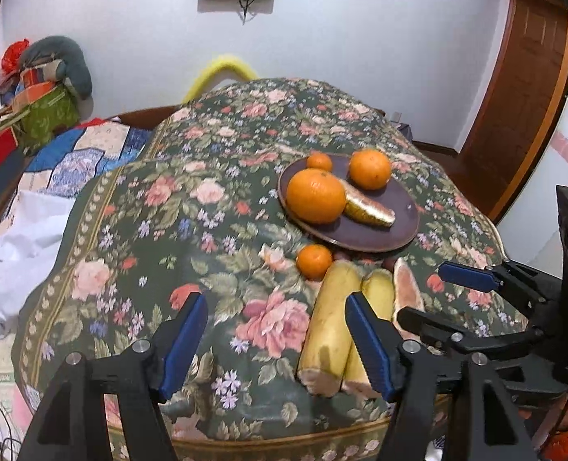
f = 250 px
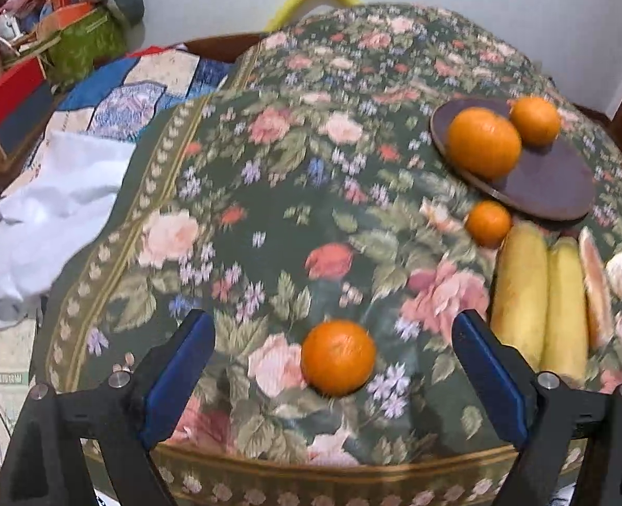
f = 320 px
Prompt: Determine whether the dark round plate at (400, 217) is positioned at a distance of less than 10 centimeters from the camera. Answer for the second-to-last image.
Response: Nope.

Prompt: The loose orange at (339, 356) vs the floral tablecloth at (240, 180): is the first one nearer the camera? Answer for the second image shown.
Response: Yep.

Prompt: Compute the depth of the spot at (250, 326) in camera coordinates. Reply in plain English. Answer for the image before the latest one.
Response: The depth of the spot at (250, 326) is 19 centimeters.

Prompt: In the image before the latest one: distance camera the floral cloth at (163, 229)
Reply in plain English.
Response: Along the camera's viewing axis, the floral cloth at (163, 229) is 25 centimeters out.

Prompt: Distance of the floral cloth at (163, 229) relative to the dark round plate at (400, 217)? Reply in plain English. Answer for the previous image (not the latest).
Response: Taking depth into account, the dark round plate at (400, 217) and the floral cloth at (163, 229) are 30 centimeters apart.

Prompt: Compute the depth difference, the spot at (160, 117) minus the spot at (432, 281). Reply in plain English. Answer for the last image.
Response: Relative to the spot at (432, 281), the spot at (160, 117) is further back by 13 centimeters.

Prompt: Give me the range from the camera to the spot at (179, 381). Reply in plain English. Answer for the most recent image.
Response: The distance between the lens and the spot at (179, 381) is 8 centimeters.

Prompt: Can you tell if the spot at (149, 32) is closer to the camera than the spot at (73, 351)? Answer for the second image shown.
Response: Nope.

